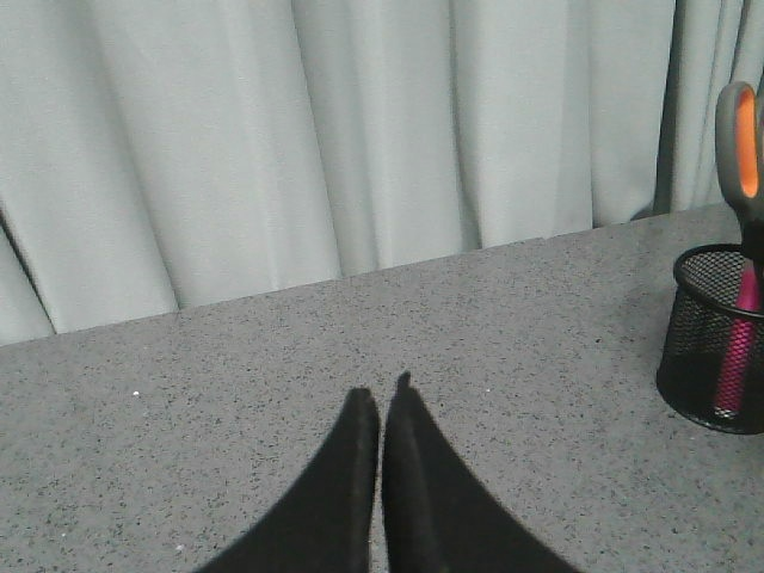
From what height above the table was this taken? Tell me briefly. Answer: The camera is at 30.5cm.
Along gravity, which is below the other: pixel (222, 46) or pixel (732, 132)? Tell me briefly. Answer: Pixel (732, 132) is lower.
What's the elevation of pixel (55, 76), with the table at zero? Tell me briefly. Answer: Its height is 21.9cm.
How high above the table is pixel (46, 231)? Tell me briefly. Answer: It's 10.0cm up.
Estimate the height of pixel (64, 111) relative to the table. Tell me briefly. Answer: It's 19.3cm up.
